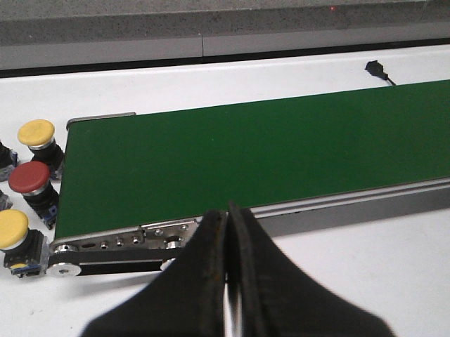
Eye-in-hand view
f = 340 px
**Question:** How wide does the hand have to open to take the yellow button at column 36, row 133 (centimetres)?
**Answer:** Best guess: 3.7 cm.

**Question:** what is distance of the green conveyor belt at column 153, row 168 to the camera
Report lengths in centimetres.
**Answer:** Looks like 36.6 cm.

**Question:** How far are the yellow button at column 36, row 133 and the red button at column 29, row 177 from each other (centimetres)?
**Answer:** 6.2 cm or so.

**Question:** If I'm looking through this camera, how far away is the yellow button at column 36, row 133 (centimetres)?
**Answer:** Close to 38.5 cm.

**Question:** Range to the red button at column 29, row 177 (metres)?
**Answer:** Close to 0.346 m.

